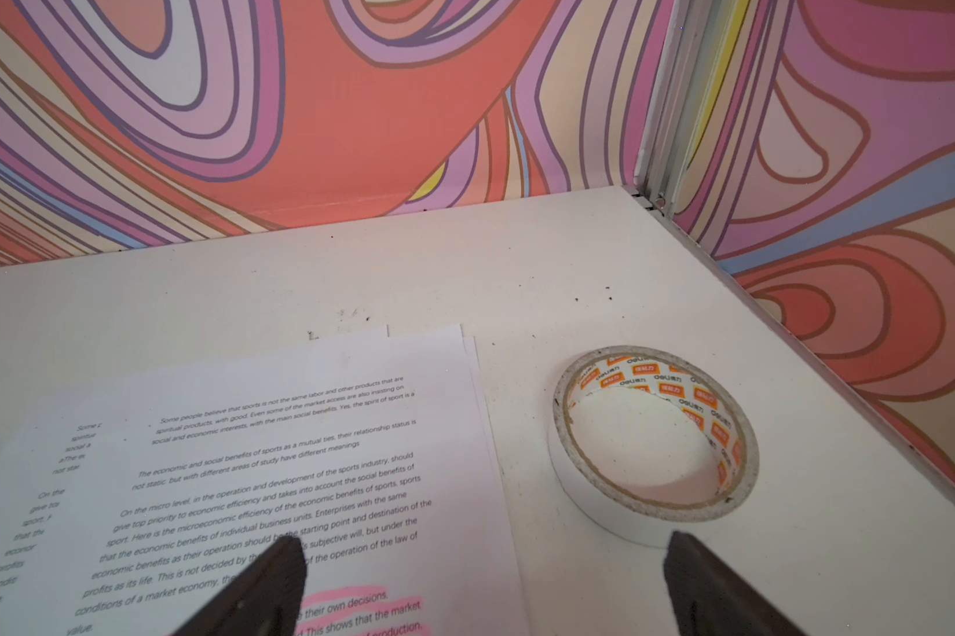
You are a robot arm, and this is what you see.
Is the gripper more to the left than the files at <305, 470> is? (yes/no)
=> no
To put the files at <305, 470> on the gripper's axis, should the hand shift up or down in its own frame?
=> down
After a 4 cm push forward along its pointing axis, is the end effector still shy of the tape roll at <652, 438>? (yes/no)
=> yes
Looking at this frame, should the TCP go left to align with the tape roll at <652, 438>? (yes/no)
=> no
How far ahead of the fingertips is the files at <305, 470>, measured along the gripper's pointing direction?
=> about 0.088 m
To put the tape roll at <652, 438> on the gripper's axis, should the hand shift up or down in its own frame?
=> down
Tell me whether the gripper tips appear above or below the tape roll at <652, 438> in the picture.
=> below
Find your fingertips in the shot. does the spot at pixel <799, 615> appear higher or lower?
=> lower
